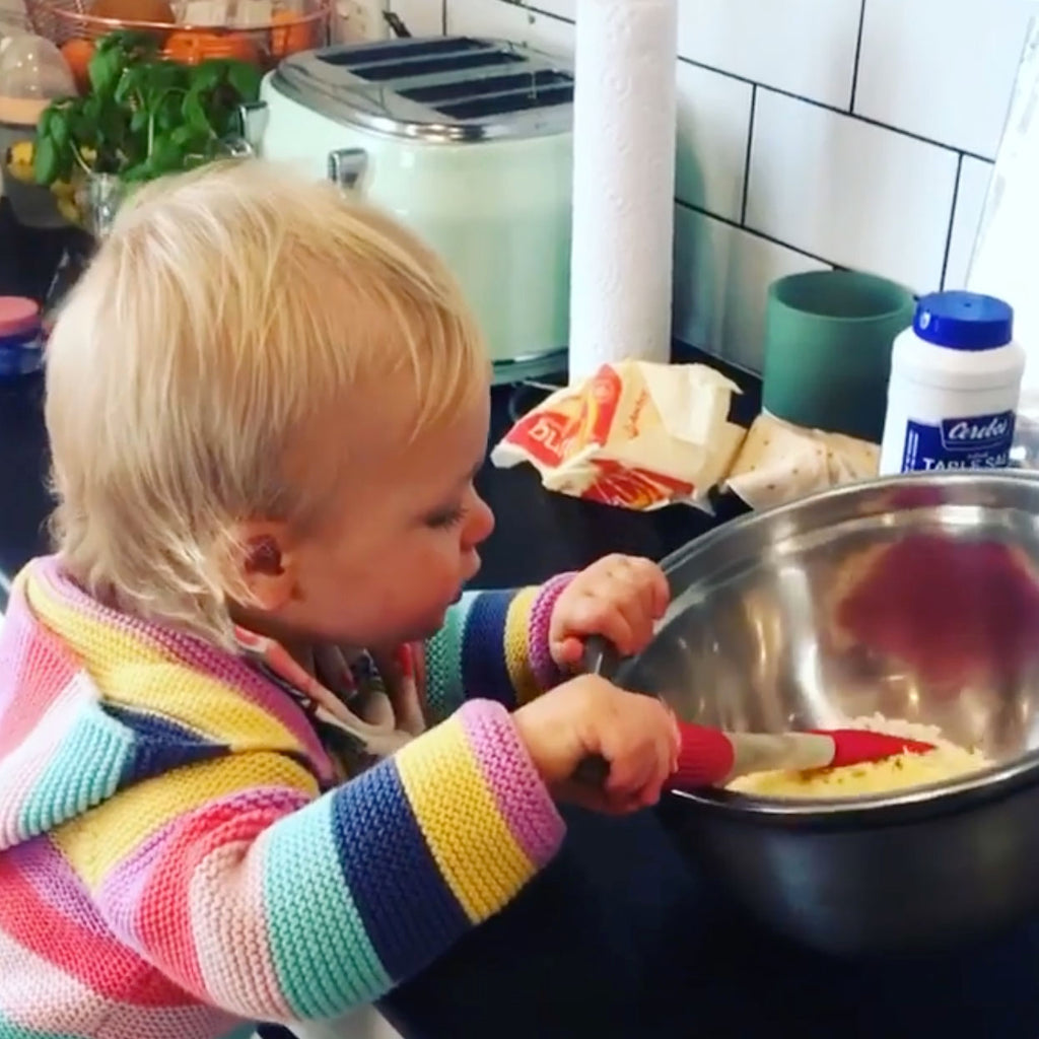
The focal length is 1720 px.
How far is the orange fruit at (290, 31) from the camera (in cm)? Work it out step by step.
Edges: (282, 10), (282, 58)
Physical size ≈ 4.1 cm
Size in pixels = 58 - 10 = 48 px
Depth = focal length * physical size / size in pixels = 1720 * 4.1 / 48 = 146.9 cm
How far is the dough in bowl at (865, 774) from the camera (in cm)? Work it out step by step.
Edges: (725, 788), (987, 758)
Physical size ≈ 11.9 cm
Size in pixels = sqrt((987 - 725)^2 + (788 - 758)^2) = 264 px
Depth = focal length * physical size / size in pixels = 1720 * 11.9 / 264 = 77.5 cm
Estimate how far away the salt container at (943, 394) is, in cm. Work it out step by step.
Edges: (951, 290), (951, 469)
Physical size ≈ 9.2 cm
Size in pixels = 469 - 290 = 179 px
Depth = focal length * physical size / size in pixels = 1720 * 9.2 / 179 = 88.4 cm
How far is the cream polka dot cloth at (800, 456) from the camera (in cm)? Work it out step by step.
Edges: (744, 439), (877, 476)
Physical size ≈ 8.0 cm
Size in pixels = sqrt((877 - 744)^2 + (476 - 439)^2) = 138 px
Depth = focal length * physical size / size in pixels = 1720 * 8.0 / 138 = 99.7 cm
